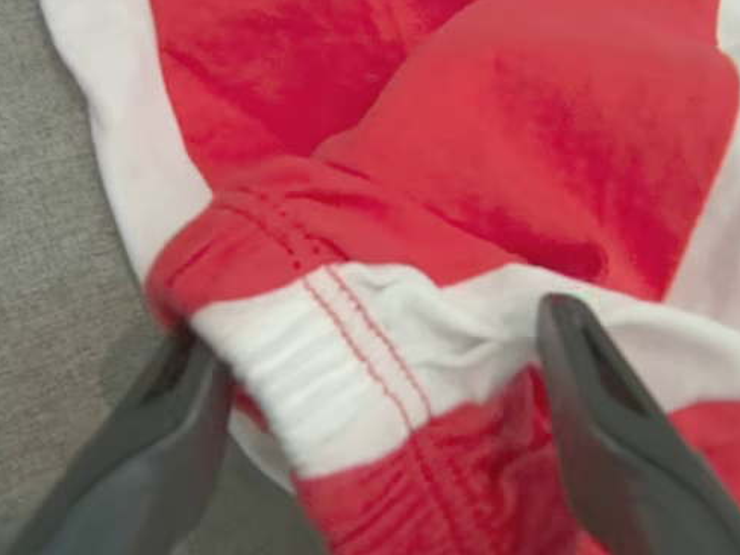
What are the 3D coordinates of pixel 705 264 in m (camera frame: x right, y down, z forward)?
(0.059, -0.002, 0.130)

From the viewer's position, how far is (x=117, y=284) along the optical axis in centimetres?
14.7

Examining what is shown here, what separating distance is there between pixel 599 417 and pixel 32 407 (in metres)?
0.103

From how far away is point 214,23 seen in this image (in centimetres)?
15.5

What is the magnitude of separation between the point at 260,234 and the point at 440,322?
2.8 centimetres

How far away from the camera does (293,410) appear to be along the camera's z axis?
0.310 feet

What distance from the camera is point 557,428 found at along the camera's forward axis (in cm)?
9.1

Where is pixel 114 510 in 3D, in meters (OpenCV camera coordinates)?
(-0.025, 0.023, 0.072)

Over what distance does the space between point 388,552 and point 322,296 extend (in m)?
0.035

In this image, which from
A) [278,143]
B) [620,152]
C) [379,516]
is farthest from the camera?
[278,143]

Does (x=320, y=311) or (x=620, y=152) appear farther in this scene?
(x=620, y=152)

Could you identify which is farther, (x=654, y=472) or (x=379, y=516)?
(x=379, y=516)

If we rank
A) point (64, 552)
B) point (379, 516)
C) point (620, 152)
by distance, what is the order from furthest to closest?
point (620, 152) → point (379, 516) → point (64, 552)

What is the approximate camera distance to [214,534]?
5.84 inches

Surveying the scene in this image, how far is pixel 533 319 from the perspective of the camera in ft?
0.352

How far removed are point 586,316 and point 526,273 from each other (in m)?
0.016

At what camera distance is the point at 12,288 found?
0.138 metres

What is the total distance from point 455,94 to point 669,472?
0.074 m

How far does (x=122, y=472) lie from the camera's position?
0.075m

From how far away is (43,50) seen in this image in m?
0.150

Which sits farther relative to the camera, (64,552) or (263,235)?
(263,235)

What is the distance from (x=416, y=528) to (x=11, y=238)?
94 millimetres

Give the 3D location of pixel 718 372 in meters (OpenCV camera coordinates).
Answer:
(0.053, 0.015, 0.114)
